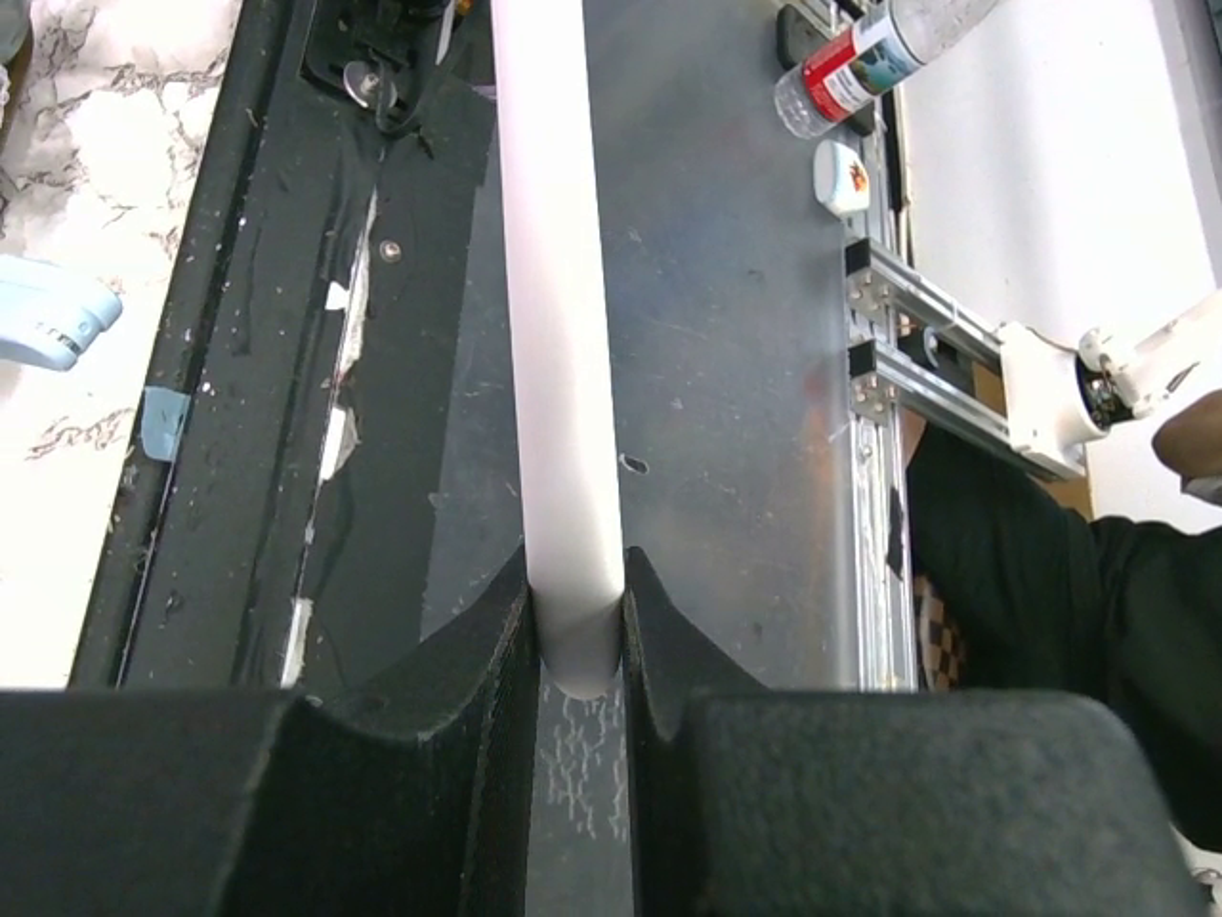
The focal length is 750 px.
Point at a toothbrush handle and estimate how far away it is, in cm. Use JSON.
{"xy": [568, 344], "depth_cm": 11.2}
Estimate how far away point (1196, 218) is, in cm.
182.3
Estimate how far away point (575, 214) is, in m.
0.112
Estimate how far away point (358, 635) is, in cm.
35.9
